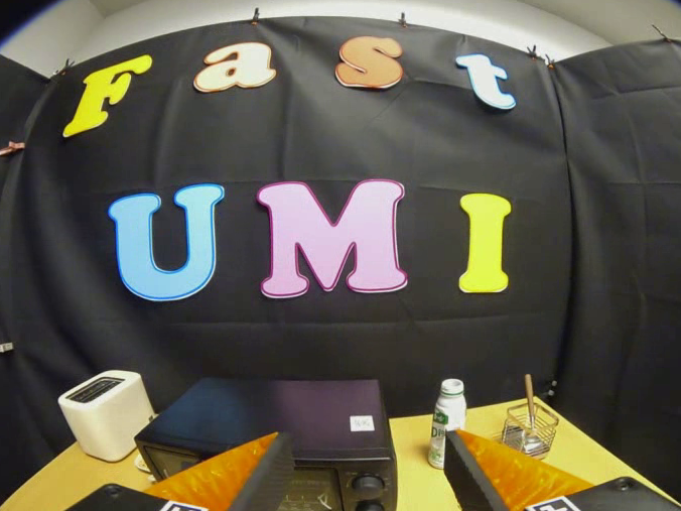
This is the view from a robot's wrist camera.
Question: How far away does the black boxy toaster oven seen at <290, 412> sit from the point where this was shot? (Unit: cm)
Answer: Approx. 39.1 centimeters

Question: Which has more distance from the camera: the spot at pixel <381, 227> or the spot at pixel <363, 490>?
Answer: The spot at pixel <381, 227>

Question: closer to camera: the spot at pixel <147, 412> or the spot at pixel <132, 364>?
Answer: The spot at pixel <147, 412>

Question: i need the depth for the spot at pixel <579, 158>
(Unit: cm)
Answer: Approx. 90.0 centimeters

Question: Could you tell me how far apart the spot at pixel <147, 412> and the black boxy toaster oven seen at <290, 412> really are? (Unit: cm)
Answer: Approx. 49.5 centimeters

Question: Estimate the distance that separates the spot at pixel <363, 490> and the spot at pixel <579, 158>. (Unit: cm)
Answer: Approx. 125.0 centimeters

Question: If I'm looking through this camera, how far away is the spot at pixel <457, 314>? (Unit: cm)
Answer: Approx. 84.4 centimeters

